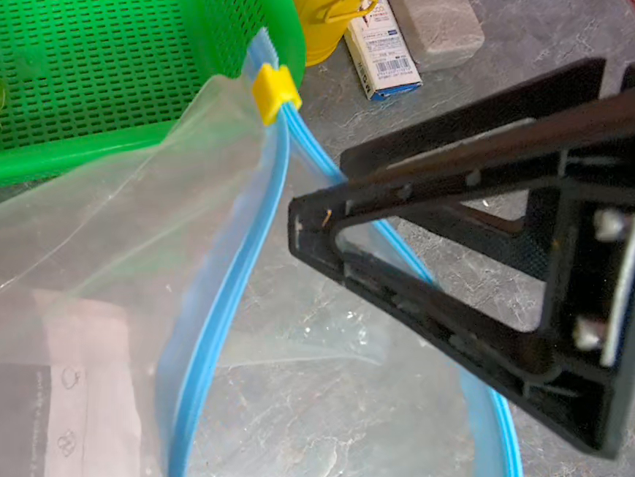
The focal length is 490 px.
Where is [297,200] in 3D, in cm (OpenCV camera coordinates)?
(-0.7, -1.0, 13.7)

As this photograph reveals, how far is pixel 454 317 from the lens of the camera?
0.126m

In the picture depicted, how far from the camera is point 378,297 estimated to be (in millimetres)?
133

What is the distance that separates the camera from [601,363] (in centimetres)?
11.0

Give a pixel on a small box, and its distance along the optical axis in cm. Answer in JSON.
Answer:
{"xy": [385, 51], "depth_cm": 48.6}

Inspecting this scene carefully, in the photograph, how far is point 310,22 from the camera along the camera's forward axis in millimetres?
411

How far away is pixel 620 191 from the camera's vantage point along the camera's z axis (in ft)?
0.333

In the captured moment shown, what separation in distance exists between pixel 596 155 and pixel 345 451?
322mm

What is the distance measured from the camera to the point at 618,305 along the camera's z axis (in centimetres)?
10.6

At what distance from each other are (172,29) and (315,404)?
12.52 inches

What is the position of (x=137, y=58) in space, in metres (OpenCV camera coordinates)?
(-0.155, -0.145, 0.398)

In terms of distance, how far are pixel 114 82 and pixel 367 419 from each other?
1.059 ft

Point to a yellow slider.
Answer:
[272,93]

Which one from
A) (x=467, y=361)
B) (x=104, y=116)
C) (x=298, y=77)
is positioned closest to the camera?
(x=467, y=361)

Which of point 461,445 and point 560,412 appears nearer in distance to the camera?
point 560,412

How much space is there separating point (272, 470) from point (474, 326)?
27.9 cm

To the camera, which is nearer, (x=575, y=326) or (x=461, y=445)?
(x=575, y=326)

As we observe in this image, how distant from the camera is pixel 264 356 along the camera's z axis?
0.379 metres

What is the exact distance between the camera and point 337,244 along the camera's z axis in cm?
13.4
